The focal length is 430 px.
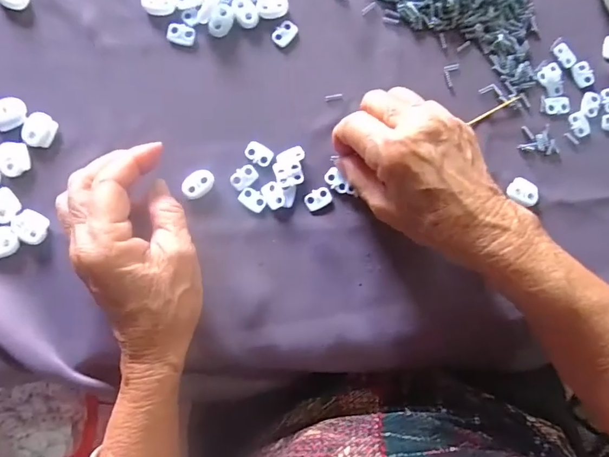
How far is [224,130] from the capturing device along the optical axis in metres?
0.304

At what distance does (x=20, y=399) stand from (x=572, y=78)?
65.7 centimetres

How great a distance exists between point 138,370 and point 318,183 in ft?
0.539

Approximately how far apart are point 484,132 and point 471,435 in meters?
0.216

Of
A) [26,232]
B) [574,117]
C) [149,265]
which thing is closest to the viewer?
[149,265]

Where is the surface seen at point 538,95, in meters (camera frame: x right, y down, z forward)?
(0.176, -0.100, 0.325)

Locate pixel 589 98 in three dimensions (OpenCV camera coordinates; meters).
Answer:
(0.214, -0.098, 0.326)

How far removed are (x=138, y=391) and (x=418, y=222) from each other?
0.609 ft

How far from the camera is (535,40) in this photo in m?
0.325

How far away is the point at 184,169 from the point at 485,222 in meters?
0.195

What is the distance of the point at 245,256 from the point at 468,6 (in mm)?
240

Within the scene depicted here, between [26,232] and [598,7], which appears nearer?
[26,232]

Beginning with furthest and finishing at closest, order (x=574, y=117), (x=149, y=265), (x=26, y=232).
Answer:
1. (x=574, y=117)
2. (x=26, y=232)
3. (x=149, y=265)

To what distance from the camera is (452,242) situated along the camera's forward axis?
243mm

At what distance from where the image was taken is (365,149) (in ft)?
0.820

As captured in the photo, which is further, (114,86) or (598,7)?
(598,7)

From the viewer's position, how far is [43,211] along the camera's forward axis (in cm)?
28.5

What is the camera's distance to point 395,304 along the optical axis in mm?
302

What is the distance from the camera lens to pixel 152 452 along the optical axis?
0.251m

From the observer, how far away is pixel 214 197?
0.298 m

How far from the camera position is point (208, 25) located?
0.300m

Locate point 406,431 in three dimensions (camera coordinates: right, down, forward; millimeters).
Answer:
(72, 144, 307)

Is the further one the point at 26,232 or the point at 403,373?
the point at 403,373
